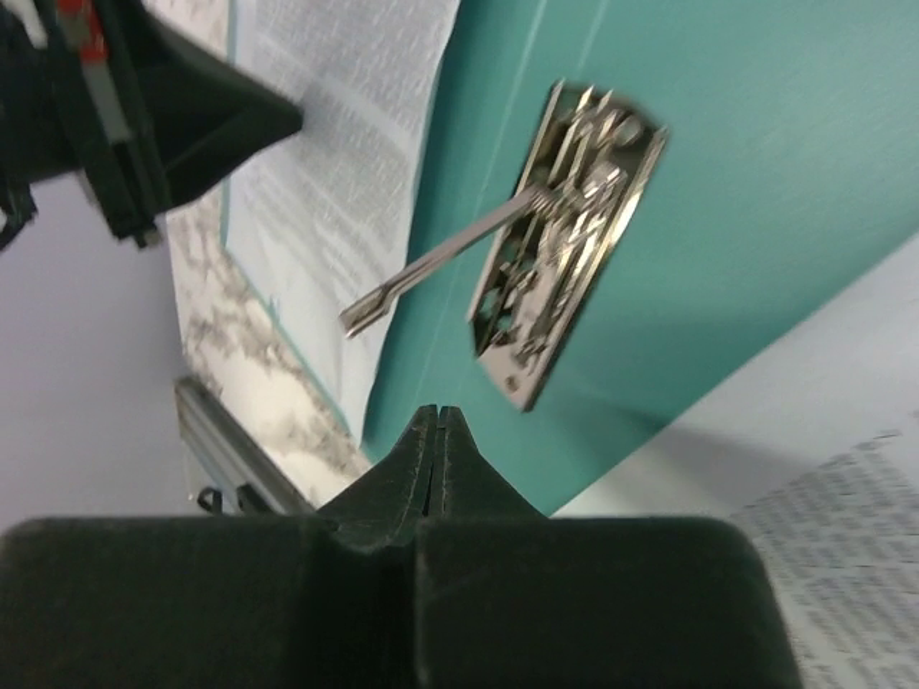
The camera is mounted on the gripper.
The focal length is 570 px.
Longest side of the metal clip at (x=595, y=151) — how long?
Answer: Around 0.098 m.
